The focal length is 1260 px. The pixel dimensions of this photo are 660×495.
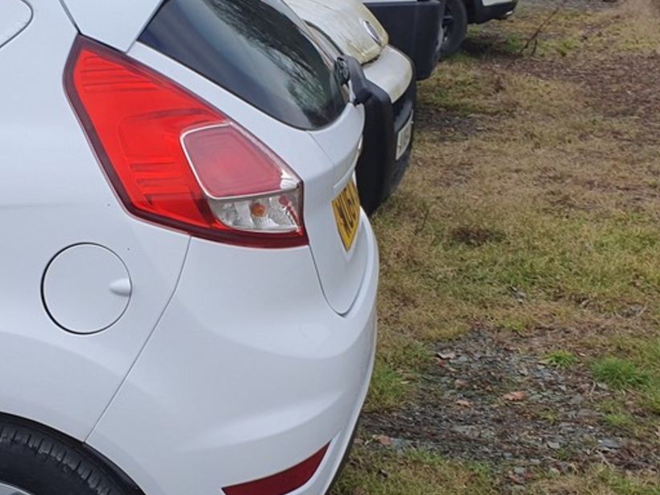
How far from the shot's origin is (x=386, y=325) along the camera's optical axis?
4.94 meters

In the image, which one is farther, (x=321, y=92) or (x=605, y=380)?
(x=605, y=380)

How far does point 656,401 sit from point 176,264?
2.39 metres

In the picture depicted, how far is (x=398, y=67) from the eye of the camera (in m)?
5.83

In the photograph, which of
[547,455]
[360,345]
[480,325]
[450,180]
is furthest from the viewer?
[450,180]

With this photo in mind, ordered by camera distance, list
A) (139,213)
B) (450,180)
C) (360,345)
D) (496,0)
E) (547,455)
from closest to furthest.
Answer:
(139,213) → (360,345) → (547,455) → (450,180) → (496,0)

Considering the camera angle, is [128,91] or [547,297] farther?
[547,297]

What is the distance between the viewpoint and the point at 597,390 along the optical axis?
14.5ft

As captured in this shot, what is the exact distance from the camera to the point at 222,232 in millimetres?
2430

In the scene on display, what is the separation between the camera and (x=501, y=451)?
392 centimetres

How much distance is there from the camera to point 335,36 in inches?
211

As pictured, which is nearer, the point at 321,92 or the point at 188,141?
the point at 188,141

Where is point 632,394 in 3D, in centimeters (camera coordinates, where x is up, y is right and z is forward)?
(-51, 103, 437)

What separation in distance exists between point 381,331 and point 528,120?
4175 mm

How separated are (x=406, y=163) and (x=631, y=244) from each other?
1.12 metres

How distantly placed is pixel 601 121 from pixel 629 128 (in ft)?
0.90

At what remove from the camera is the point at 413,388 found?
14.4ft

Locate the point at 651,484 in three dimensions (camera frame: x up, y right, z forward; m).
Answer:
(-0.69, 0.94, 3.73)

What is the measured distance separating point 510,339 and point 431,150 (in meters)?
3.13

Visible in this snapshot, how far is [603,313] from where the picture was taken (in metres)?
5.16

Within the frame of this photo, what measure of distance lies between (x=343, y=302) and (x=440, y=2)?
5356mm

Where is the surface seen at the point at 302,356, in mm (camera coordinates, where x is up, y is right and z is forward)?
(-220, -56, 2533)

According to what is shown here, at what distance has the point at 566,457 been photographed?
3.90 meters
